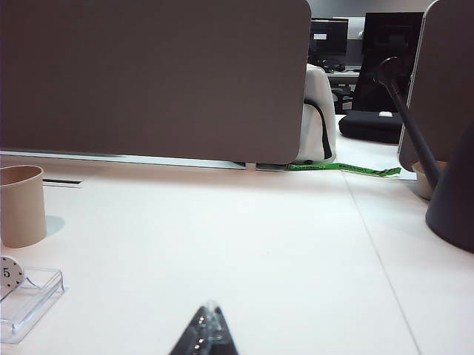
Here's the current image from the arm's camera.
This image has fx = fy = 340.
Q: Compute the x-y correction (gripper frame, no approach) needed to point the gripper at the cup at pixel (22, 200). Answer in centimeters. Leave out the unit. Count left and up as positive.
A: (+27.3, -16.7)
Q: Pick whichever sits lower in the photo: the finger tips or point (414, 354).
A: point (414, 354)
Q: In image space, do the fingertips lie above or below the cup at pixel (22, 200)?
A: below
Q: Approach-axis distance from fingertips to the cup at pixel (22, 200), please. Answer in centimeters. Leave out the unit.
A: 28.1
